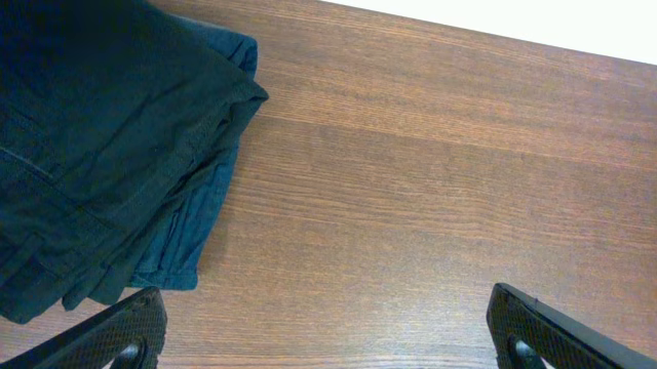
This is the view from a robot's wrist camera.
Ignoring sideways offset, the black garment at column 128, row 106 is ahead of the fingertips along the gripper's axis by 19.6 centimetres.
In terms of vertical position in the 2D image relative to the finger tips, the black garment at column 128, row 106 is further up.
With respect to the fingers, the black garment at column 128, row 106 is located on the left.
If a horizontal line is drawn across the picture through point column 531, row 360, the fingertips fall above it.
